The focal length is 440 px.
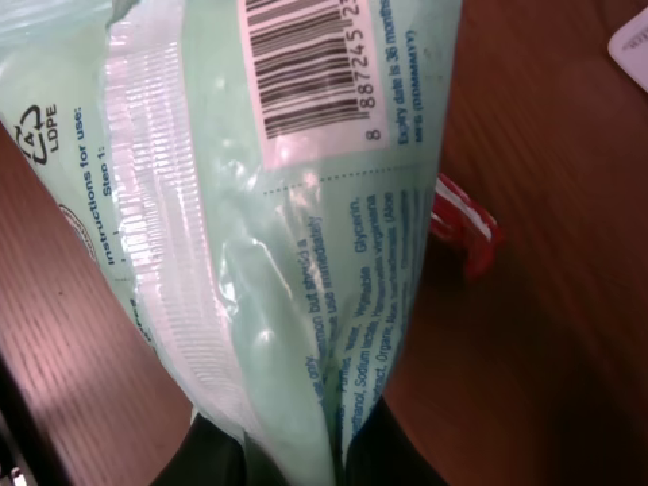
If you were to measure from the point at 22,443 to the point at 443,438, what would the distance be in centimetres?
30.2

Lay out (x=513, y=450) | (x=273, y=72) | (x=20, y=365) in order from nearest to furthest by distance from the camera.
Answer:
1. (x=273, y=72)
2. (x=20, y=365)
3. (x=513, y=450)

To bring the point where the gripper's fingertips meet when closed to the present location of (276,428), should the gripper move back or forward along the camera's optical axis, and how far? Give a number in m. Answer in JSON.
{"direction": "back", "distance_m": 0.029}

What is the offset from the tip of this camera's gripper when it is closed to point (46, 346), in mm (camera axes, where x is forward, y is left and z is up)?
(201, 190, -40)

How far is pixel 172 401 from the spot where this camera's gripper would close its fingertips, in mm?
249

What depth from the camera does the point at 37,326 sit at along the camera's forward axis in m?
0.297

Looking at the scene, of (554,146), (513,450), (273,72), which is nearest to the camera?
(273,72)

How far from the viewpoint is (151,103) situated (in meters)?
0.070

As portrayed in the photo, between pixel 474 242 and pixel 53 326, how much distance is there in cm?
32.8

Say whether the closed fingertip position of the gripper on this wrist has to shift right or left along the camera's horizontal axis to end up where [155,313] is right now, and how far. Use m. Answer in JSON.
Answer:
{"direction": "left", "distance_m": 0.017}

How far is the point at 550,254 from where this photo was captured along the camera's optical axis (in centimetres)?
38.7

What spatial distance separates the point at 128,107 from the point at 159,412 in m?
0.288

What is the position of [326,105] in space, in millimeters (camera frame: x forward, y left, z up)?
(66, 0, 20)

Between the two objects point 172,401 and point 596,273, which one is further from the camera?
point 596,273

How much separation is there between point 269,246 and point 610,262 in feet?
1.361

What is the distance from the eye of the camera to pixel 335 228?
0.067m

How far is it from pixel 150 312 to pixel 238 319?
0.050ft

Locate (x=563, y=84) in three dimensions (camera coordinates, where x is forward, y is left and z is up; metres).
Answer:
(0.418, -0.216, 0.144)

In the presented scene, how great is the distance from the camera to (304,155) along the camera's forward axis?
0.065m

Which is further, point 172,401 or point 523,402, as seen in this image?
point 523,402

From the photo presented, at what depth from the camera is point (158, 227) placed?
68 millimetres

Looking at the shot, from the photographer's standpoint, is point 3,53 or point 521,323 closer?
point 3,53

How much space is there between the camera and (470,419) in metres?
0.350

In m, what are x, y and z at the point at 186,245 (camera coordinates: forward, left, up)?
(0.067, 0.022, 0.000)

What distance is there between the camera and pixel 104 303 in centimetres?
31.0

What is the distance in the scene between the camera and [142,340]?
311 mm

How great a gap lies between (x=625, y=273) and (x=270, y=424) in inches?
16.66
